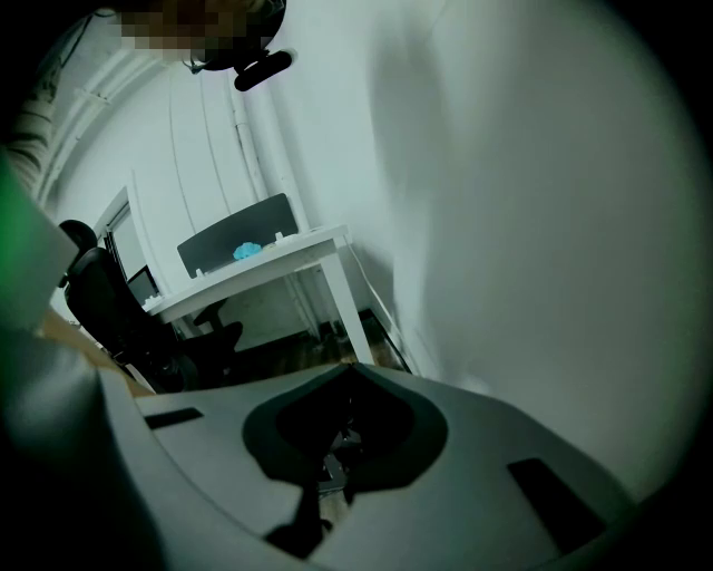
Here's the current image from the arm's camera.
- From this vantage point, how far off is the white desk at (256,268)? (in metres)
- It's roughly 0.390 m from the lens.
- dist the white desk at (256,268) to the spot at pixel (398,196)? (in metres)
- Roughly 0.384 m in a straight line.
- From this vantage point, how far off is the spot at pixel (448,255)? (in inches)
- Looks like 10.8 in.
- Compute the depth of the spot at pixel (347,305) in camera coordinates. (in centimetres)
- Looks like 48.3 cm.
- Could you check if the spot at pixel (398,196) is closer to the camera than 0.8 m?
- Yes
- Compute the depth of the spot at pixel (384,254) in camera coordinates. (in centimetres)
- The spot at pixel (384,254) sits about 59.4 cm away.
